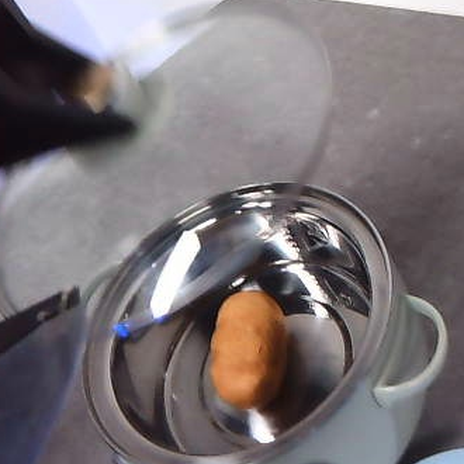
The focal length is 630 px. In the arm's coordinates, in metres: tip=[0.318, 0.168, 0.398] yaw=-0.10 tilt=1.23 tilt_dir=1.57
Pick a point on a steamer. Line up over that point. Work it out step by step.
Steamer: at (390, 374)
Where the gripper would land: below the picture
Error right in the picture ≈ -0.011 m
Error up in the picture ≈ 0.140 m
Picture right, in the arm's axes = (cos(yaw), sin(yaw)) = (cos(-0.10), sin(-0.10)) = (0.995, -0.100)
Picture up, in the arm's axes = (-sin(yaw), cos(yaw)) = (0.100, 0.995)
Move = error right × picture right + error up × picture up = -0.011 × (0.995, -0.100) + 0.140 × (0.100, 0.995) = (0.003, 0.140) m
Target = tip + move = (0.318, 0.168) + (0.003, 0.140) = (0.321, 0.308) m
Distance to move = √(0.003² + 0.140²) = 0.140 m
Lined up before moving (within 0.02 m)? 0.140 ≥ 0.02, so no
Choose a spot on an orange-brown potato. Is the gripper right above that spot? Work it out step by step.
Orange-brown potato: at (249, 345)
Where the gripper would land: below the picture
Error right in the picture ≈ -0.113 m
Error up in the picture ≈ 0.187 m
Picture right, in the arm's axes = (cos(yaw), sin(yaw)) = (cos(-0.10), sin(-0.10)) = (0.995, -0.100)
Picture up, in the arm's axes = (-sin(yaw), cos(yaw)) = (0.100, 0.995)
Move = error right × picture right + error up × picture up = -0.113 × (0.995, -0.100) + 0.187 × (0.100, 0.995) = (-0.094, 0.197) m
Target = tip + move = (0.318, 0.168) + (-0.094, 0.197) = (0.224, 0.365) m
Distance to move = √((-0.094)² + 0.197²) = 0.218 m
Lined up (within 0.02 m)? 0.218 ≥ 0.02, so no
